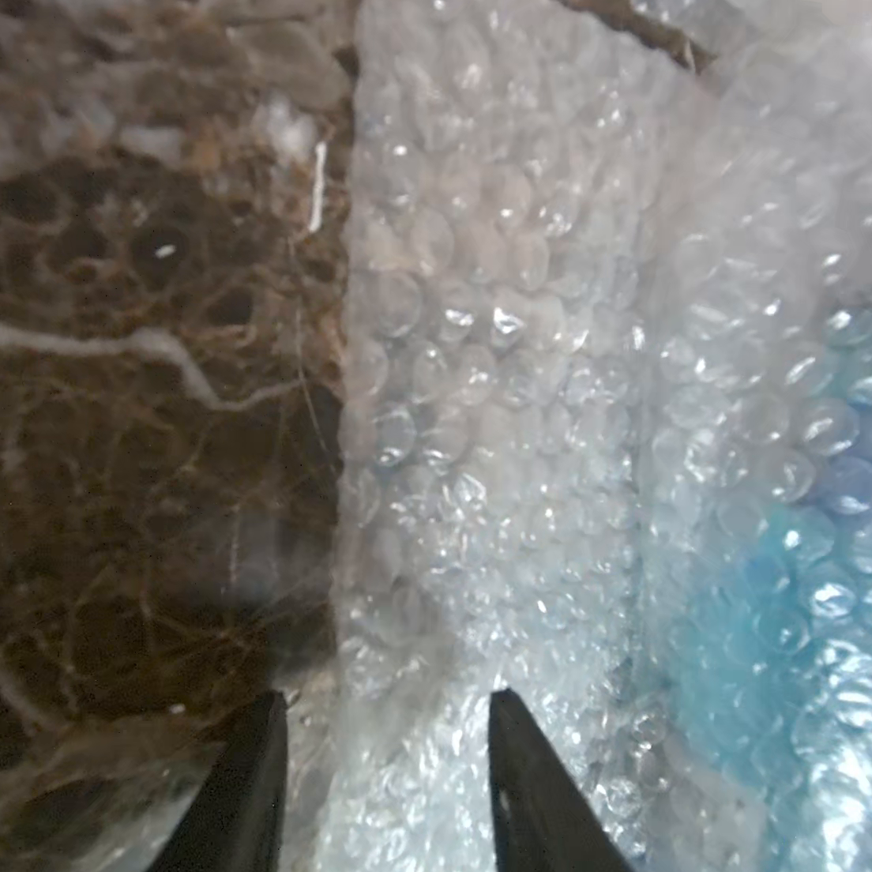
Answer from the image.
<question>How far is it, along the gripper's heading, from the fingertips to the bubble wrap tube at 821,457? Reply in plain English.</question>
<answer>Along the gripper's pointing direction, the bubble wrap tube at 821,457 lies ahead of the fingertips by 2.4 centimetres.</answer>
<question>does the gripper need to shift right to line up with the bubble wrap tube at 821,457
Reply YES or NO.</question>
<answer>YES</answer>
